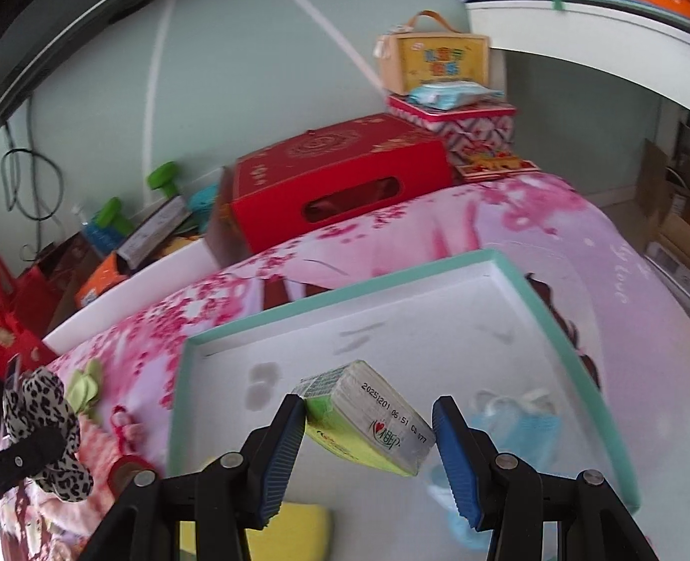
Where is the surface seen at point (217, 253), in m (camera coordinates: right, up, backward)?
(-0.173, 0.039, -0.393)

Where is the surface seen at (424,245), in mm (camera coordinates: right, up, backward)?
(79, 36, -300)

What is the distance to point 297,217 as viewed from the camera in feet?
1.404

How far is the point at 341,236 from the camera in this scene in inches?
13.50

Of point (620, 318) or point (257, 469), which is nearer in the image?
point (257, 469)

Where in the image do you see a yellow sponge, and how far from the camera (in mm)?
(295, 549), 114 mm

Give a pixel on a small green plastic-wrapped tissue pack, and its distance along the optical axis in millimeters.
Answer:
[365, 418], 93 millimeters

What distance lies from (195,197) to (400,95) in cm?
43.4

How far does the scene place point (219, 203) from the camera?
0.468 m

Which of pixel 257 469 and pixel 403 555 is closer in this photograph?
pixel 257 469

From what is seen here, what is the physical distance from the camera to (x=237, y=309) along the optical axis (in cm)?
30.5

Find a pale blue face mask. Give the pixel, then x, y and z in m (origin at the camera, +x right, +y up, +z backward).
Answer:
[520,428], at (0.093, -0.076, -0.130)

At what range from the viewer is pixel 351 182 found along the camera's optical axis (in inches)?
16.77

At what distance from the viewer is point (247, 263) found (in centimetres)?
36.0

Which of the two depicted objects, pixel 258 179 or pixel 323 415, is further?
pixel 258 179

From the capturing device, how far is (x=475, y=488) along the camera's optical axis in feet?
0.194

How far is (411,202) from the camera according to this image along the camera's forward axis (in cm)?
36.8

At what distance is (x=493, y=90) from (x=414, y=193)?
10.54 inches

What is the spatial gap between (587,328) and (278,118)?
62.6 cm

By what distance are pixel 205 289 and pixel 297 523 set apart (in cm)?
28.7
